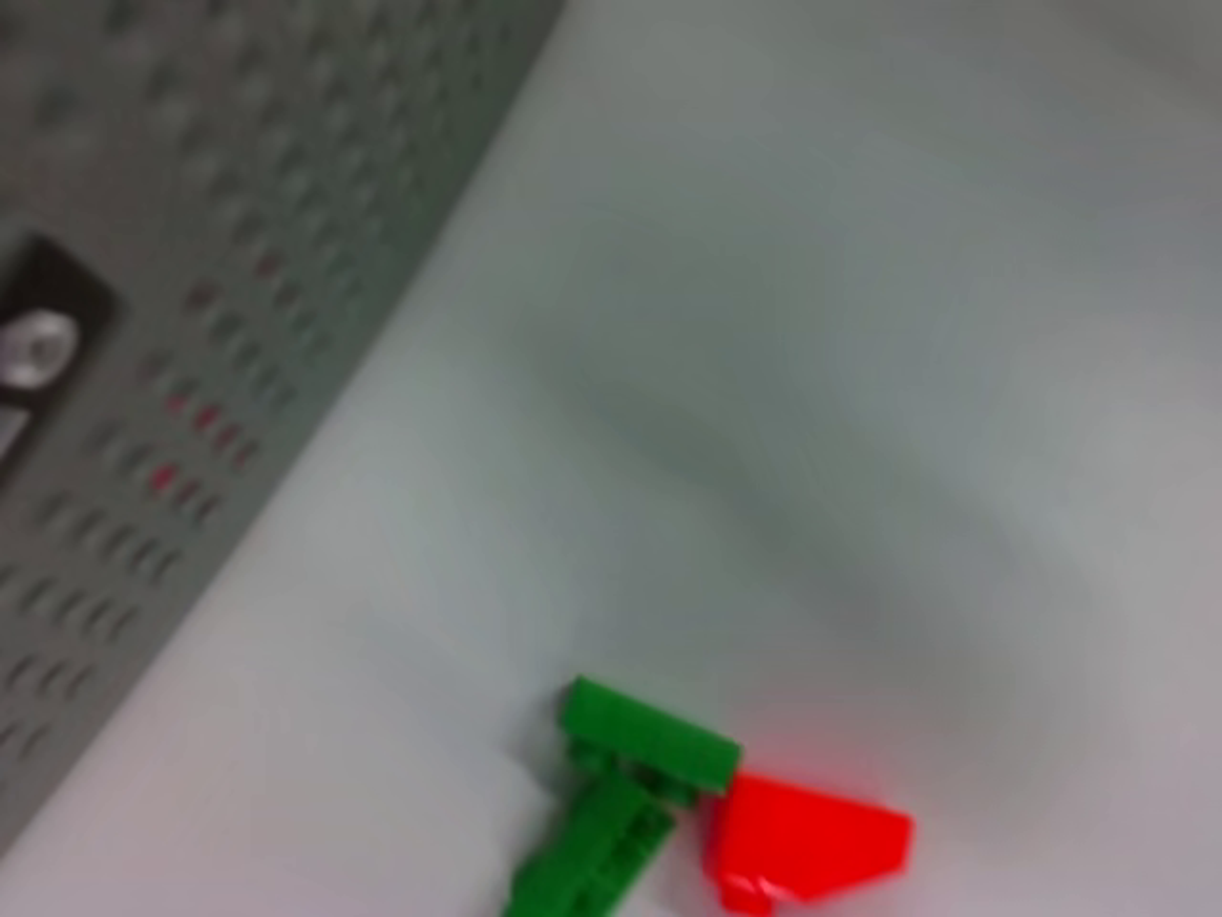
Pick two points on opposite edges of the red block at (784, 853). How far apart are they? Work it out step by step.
True span ≈ 3.0 cm
Opposite edges: (706, 833), (882, 879)
Span in pixels = √((882 − 706)² + (879 − 833)²) = 182 px
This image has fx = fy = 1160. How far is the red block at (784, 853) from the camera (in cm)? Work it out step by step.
Distance = focal length × true span ÷ span in pixels = 1160 × 3.0 ÷ 182 = 19.1 cm
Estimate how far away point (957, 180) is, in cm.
24.1
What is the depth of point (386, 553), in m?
0.22
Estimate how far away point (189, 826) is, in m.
0.21
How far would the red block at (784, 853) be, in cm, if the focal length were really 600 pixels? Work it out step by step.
Distance = focal length × true span ÷ span in pixels = 600 × 3.0 ÷ 182 = 9.9 cm
